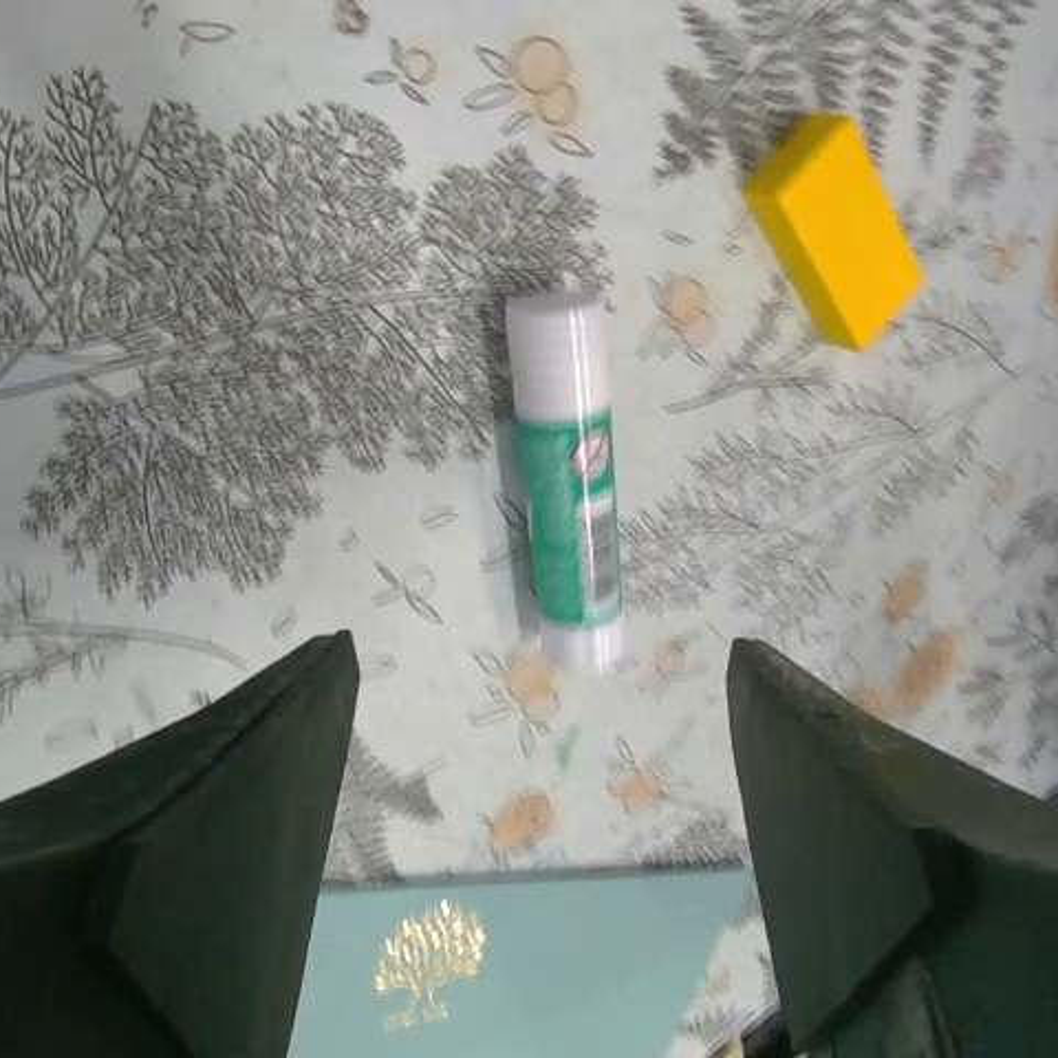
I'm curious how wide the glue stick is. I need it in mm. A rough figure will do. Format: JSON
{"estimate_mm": 19}
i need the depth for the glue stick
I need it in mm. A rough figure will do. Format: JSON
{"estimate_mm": 184}
